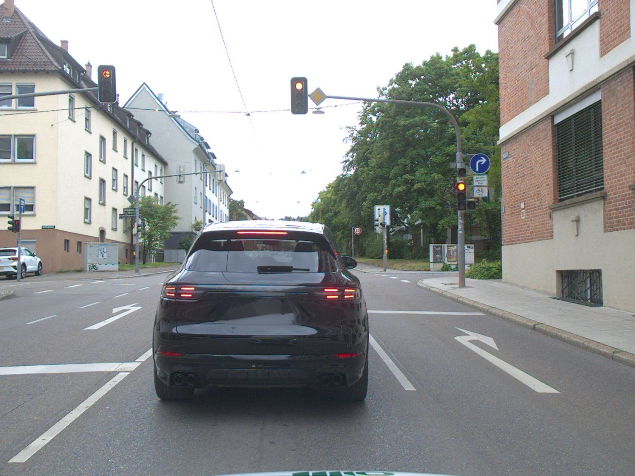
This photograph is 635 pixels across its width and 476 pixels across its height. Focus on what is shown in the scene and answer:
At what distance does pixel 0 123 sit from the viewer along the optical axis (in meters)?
36.7

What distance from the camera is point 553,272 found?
53.3 ft

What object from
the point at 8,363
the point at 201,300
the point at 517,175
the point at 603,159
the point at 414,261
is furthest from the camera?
the point at 414,261

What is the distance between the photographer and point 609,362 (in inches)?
332

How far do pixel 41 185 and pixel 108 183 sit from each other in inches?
408

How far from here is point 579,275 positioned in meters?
15.3

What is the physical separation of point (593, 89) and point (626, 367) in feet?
25.7

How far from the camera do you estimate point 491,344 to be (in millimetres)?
9599

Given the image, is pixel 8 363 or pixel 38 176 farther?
pixel 38 176

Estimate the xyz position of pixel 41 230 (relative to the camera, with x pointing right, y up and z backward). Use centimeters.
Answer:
(-1586, 41, -3659)

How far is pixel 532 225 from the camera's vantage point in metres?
17.8

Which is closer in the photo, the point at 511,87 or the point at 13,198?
the point at 511,87

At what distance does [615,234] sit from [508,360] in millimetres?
6178

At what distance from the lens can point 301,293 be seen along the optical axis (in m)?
5.29

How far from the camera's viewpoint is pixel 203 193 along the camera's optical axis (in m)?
76.2

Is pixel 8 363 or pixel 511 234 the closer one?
pixel 8 363

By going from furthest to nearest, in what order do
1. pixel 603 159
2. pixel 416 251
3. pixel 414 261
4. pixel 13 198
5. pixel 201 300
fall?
pixel 416 251, pixel 414 261, pixel 13 198, pixel 603 159, pixel 201 300

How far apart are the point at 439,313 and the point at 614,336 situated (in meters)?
4.39

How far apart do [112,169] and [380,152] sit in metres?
20.1

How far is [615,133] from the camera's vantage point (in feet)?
43.2

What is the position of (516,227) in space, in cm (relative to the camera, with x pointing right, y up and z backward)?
(587, 29, -1896)

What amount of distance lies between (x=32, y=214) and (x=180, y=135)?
33.0 m

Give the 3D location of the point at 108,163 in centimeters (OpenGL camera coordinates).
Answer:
(-1537, 523, -4700)
